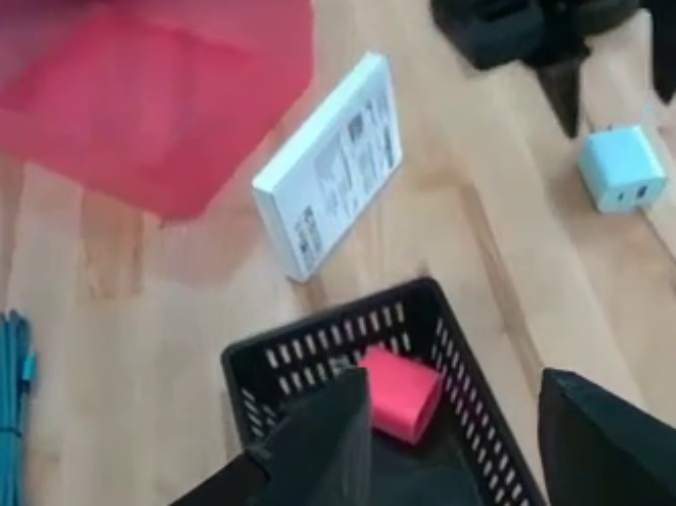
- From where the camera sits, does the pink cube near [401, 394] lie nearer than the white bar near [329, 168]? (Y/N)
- Y.
